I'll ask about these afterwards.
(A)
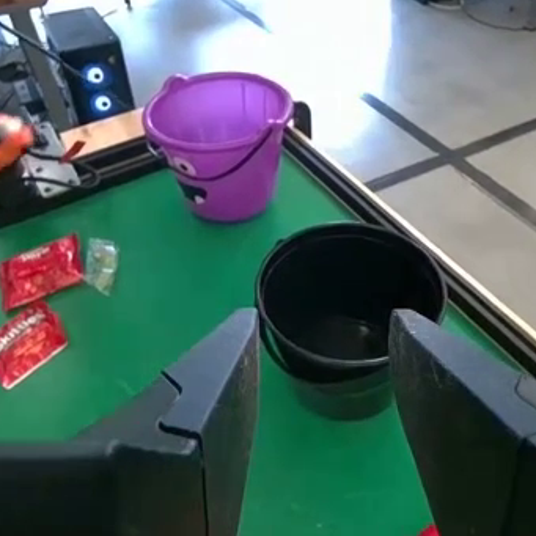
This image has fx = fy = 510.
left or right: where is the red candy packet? left
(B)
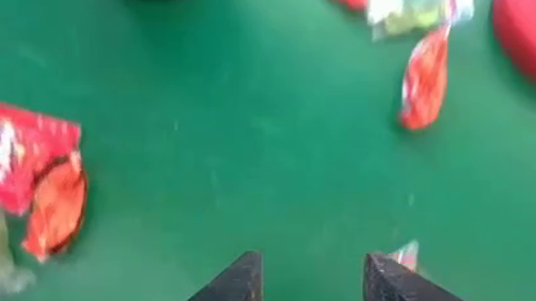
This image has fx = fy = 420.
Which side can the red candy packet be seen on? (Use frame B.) right
